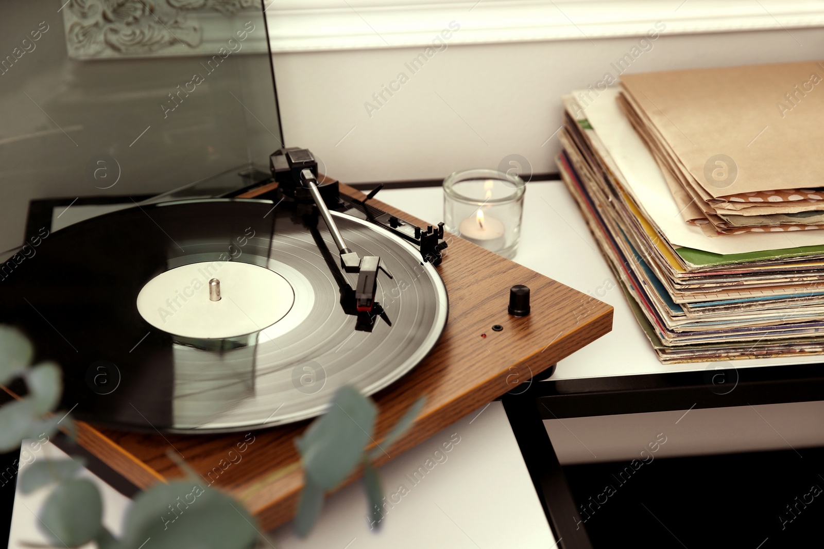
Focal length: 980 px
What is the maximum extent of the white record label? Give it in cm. About 9.5 centimetres
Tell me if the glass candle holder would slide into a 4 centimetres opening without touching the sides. Nope
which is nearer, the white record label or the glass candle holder The white record label
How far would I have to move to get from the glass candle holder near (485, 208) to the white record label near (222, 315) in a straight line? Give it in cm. About 26.0 centimetres
